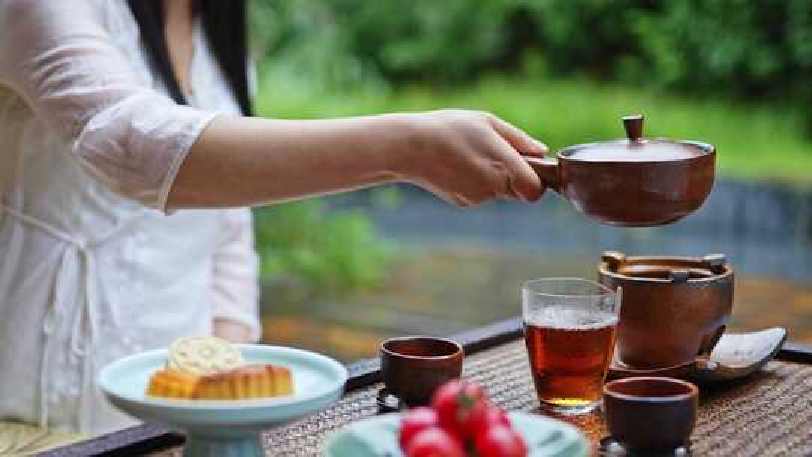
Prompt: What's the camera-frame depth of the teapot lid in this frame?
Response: Approximately 1.38 meters

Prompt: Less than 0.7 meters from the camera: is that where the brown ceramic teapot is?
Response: No

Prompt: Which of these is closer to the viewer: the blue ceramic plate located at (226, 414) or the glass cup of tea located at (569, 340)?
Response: The blue ceramic plate

